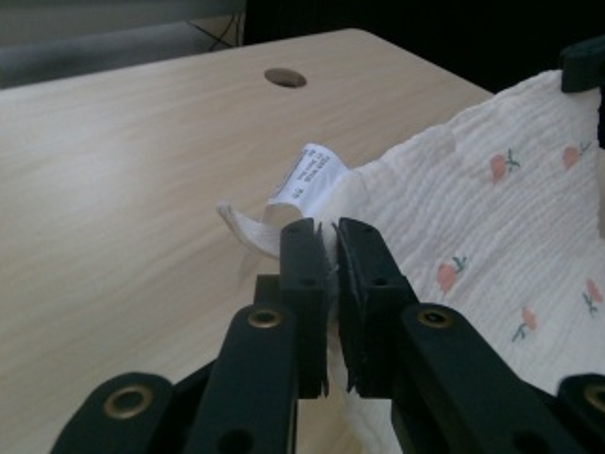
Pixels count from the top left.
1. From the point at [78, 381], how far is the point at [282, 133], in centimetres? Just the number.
26.3
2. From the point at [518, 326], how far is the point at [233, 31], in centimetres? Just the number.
197.5
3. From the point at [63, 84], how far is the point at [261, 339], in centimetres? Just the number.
39.0
